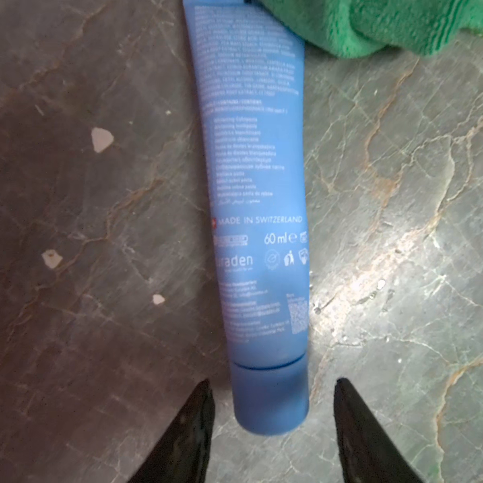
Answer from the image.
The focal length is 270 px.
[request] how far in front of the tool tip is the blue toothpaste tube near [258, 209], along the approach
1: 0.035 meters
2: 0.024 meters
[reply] 2: 0.024 meters
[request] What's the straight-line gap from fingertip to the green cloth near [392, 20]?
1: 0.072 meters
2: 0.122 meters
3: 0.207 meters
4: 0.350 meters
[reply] 2: 0.122 meters
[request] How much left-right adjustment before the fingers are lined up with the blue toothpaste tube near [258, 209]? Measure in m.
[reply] 0.005 meters left
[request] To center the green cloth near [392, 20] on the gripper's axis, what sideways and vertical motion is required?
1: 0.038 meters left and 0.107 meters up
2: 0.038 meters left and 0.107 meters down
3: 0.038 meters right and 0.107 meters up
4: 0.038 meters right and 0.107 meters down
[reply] 3: 0.038 meters right and 0.107 meters up
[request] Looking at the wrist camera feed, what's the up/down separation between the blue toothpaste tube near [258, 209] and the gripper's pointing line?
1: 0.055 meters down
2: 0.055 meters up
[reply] 2: 0.055 meters up
